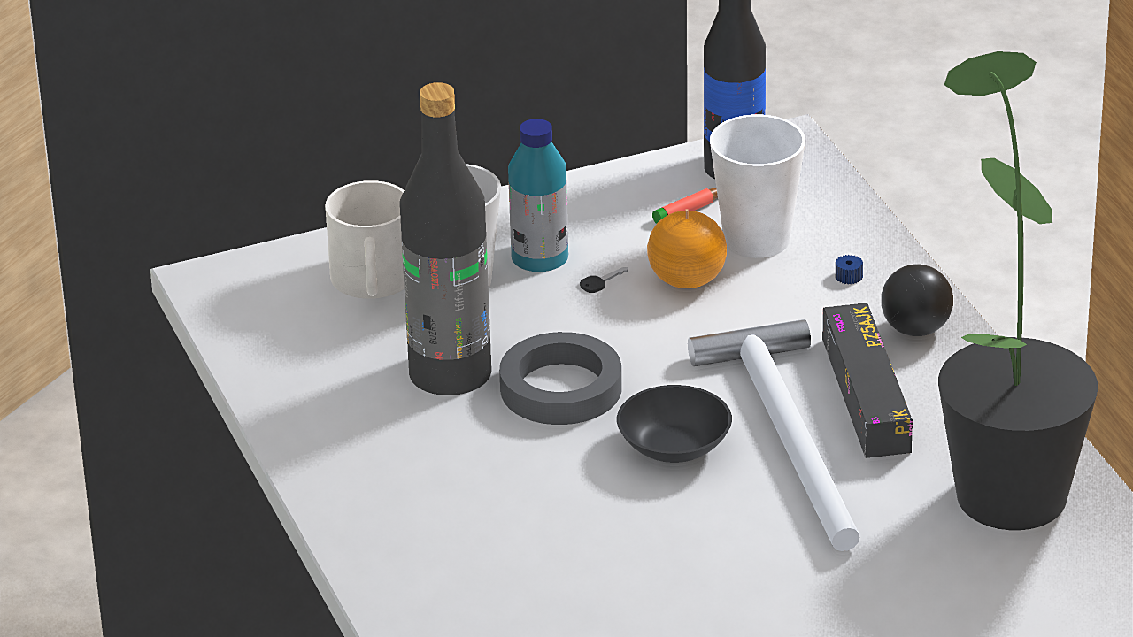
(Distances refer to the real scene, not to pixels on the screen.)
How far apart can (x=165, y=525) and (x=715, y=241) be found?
954 mm

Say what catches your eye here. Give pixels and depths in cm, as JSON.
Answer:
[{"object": "bowl", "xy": [674, 422], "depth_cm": 352.8}, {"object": "bottle", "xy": [538, 200], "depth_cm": 369.0}]

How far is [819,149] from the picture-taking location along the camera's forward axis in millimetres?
3901

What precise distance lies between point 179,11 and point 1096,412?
1.100m

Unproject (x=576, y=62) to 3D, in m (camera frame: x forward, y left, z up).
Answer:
(4.237, -0.011, 0.276)

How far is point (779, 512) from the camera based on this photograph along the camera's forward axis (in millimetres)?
3425

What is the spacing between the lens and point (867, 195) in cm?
383.3

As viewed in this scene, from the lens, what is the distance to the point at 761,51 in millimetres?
3787

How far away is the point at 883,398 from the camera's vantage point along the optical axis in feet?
11.467

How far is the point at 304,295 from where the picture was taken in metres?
3.713

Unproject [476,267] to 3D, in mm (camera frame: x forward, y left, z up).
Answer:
(3513, 80, 45)

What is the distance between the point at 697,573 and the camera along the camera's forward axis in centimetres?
335.8

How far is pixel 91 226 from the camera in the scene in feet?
13.500

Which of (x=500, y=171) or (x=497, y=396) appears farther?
(x=500, y=171)

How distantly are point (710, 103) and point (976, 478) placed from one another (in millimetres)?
603

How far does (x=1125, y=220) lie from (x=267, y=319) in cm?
97.9

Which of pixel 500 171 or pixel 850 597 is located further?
pixel 500 171

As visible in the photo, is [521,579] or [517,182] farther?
[517,182]
